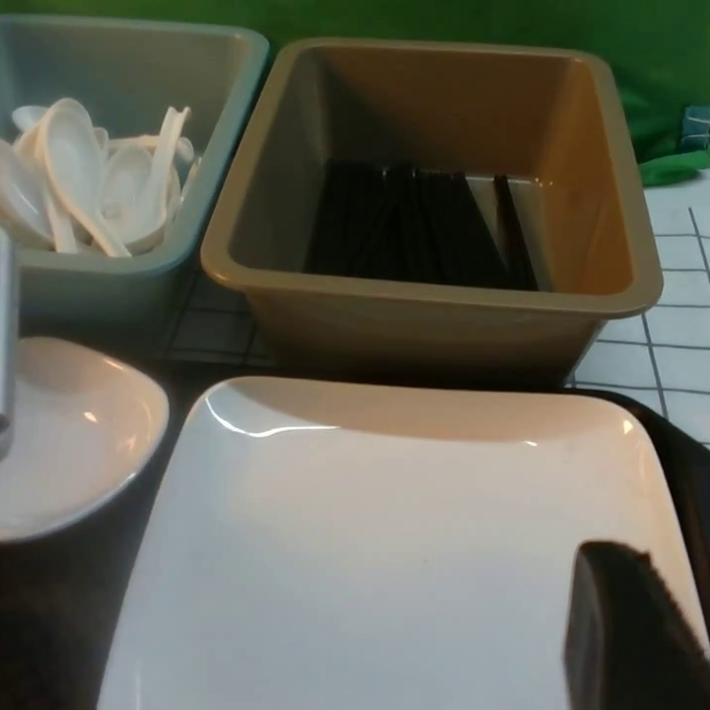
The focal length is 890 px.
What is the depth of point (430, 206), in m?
0.637
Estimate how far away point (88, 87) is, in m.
0.674
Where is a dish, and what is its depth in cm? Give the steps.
Position in the image: (374, 519)
Edge pixels: (142, 542), (684, 546)
Size in the image = sqrt((684 - 142)**2 + (546 - 542)**2) = 542 px
Actual size ~ 24.4 cm
Distance = focal length * actual size / size in the image = 890 * 24.4 / 542 = 40.1 cm
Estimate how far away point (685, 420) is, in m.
0.495
